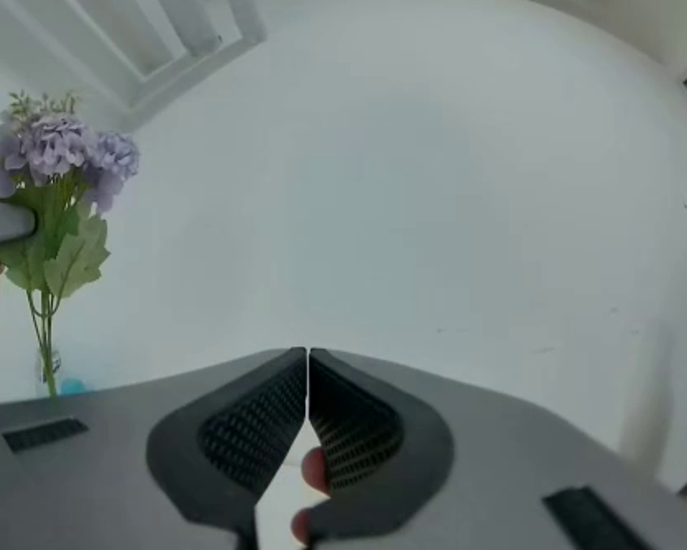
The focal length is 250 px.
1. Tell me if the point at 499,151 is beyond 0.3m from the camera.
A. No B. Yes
B
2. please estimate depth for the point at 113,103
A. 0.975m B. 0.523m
B
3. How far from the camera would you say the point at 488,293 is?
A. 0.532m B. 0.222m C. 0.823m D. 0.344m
A
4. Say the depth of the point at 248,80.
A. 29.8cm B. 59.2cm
B
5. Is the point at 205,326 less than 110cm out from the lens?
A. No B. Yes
B
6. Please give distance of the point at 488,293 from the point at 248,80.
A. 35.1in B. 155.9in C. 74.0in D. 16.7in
A
